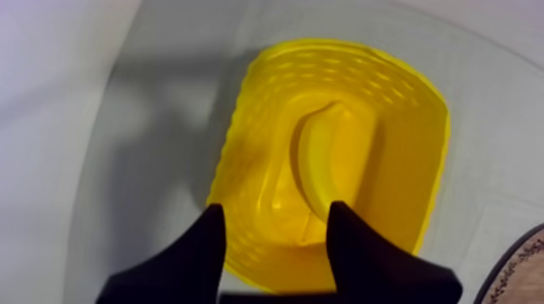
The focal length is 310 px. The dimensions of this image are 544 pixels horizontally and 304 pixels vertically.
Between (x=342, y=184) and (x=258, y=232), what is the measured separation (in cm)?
10.9

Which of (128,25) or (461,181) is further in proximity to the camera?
(128,25)

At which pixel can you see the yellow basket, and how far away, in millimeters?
[408, 154], 293 millimeters

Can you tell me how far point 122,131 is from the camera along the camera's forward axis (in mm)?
385

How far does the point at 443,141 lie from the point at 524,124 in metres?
0.252

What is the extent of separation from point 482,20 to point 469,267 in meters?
0.359

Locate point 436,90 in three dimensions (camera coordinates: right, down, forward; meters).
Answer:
(0.149, -0.058, 0.251)

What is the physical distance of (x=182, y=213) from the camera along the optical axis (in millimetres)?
373

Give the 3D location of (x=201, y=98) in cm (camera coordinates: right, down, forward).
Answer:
(-8.8, -7.1, 38.2)

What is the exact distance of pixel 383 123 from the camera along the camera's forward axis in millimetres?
341

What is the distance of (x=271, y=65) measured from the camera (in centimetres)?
26.9

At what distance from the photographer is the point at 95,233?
0.379 meters

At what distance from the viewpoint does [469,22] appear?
1.192ft

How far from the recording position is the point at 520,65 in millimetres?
357

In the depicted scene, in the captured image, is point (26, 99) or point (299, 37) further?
point (299, 37)

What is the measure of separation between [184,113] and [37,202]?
9.37 inches

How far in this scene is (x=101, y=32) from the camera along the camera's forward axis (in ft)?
1.191
